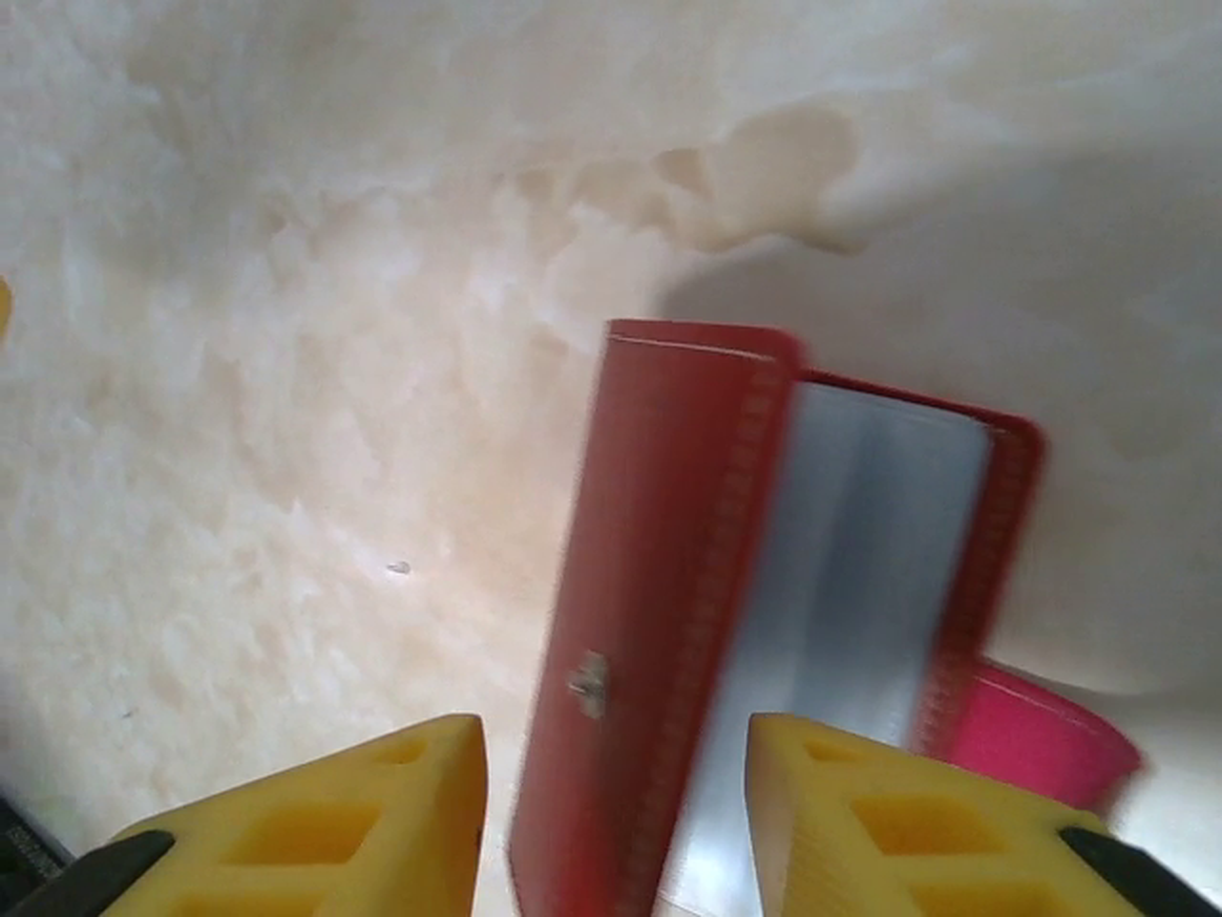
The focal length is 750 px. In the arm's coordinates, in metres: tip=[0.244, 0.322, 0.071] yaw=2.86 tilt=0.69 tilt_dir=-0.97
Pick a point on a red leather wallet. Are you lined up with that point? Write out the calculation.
Red leather wallet: at (707, 415)
Where the gripper would land if lowered straight down: (775, 646)
Offset right in the picture ≈ 0.007 m (measured in the arm's xy plane; from this camera angle, the point appears left of the landing spot)
Offset up in the picture ≈ 0.042 m
Picture right, in the arm's axes = (cos(yaw), sin(yaw)) = (cos(2.86), sin(2.86)) = (-0.961, 0.278)
Picture up, in the arm's axes = (-sin(yaw), cos(yaw)) = (-0.278, -0.961)
Move = offset right × picture right + offset up × picture up = 0.007 × (-0.961, 0.278) + 0.042 × (-0.278, -0.961) = (-0.018, -0.038) m
Target = tip + move = (0.244, 0.322) + (-0.018, -0.038) = (0.226, 0.284) m
Length of the move = √((-0.018)² + (-0.038)²) = 0.042 m
Lined up (within 0.02 m)? 0.042 ≥ 0.02, so no
